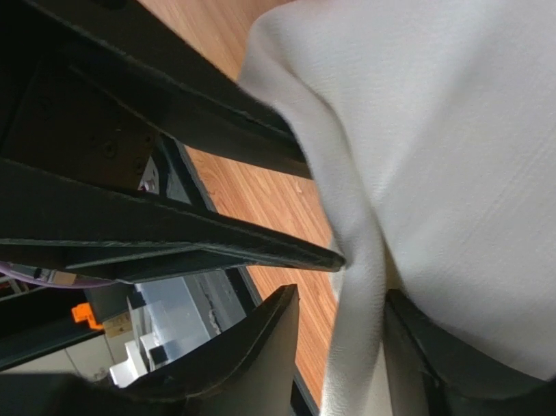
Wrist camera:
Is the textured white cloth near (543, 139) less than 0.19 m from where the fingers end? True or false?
True.
